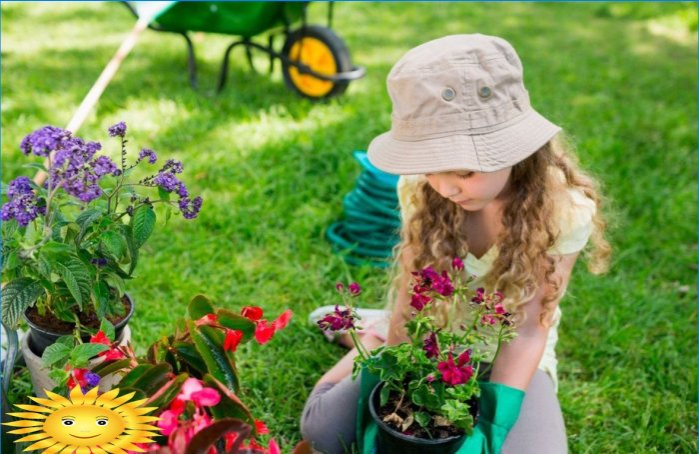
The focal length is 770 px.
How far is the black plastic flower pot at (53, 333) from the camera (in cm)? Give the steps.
Edges: (28, 331), (132, 316)
True span ≈ 23.4 cm
Span in pixels = √((132 - 28)² + (331 - 316)²) = 105 px
Depth = focal length × true span / span in pixels = 770 × 23.4 / 105 = 171.6 cm
